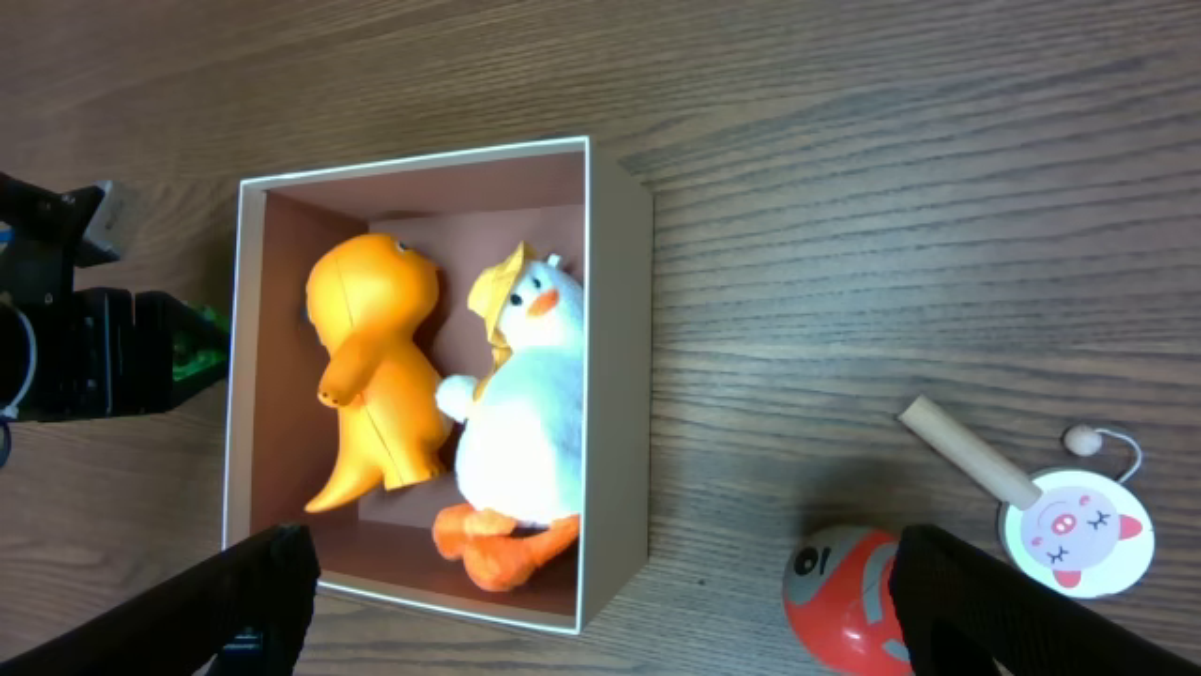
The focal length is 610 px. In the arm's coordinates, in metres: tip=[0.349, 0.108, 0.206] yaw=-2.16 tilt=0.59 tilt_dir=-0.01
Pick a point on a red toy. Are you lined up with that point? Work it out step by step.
Red toy: pixel (839, 611)
Going straight down, the gripper lands at: (748, 430)
Gap right in the picture ≈ 0.039 m
Gap up in the picture ≈ -0.059 m
Picture right, in the arm's axes = (cos(yaw), sin(yaw)) = (cos(-2.16), sin(-2.16)) = (-0.556, -0.831)
Picture up, in the arm's axes = (-sin(yaw), cos(yaw)) = (0.831, -0.556)
Move = gap right · picture right + gap up · picture up = 0.039 · (-0.556, -0.831) + (-0.059) · (0.831, -0.556) = (-0.071, 0.000) m
New position = tip + move = (0.349, 0.108) + (-0.071, 0.000) = (0.278, 0.108) m
Distance to move = √((-0.071)² + 0.000²) = 0.071 m
Lined up (within 0.02 m)? 0.071 ≥ 0.02, so no
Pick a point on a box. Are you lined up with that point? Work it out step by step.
Box: pixel (464, 203)
Going straight down, the gripper lands at: (748, 430)
Gap right in the picture ≈ -0.150 m
Gap up in the picture ≈ 0.121 m
Picture right, in the arm's axes = (cos(yaw), sin(yaw)) = (cos(-2.16), sin(-2.16)) = (-0.556, -0.831)
Picture up, in the arm's axes = (-sin(yaw), cos(yaw)) = (0.831, -0.556)
Move = gap right · picture right + gap up · picture up = -0.150 · (-0.556, -0.831) + 0.121 · (0.831, -0.556) = (0.184, 0.057) m
New position = tip + move = (0.349, 0.108) + (0.184, 0.057) = (0.533, 0.165) m
Distance to move = √(0.184² + 0.057²) = 0.193 m
Lined up (within 0.02 m)? 0.193 ≥ 0.02, so no
